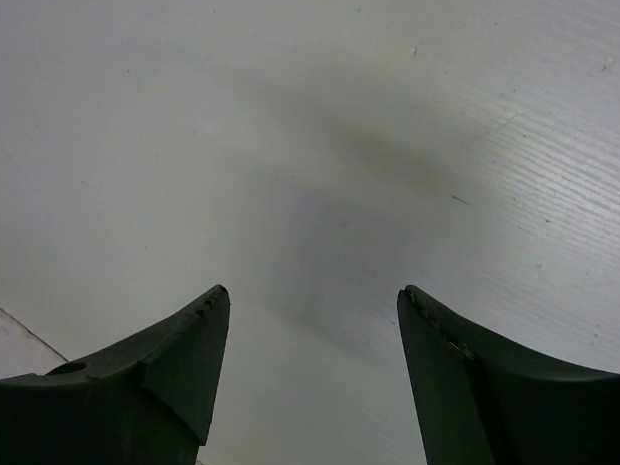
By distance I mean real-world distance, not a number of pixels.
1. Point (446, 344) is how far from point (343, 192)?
~14.5 centimeters
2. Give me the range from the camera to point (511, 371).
That's 6.7 centimeters.
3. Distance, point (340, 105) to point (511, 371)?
~18.2 centimeters
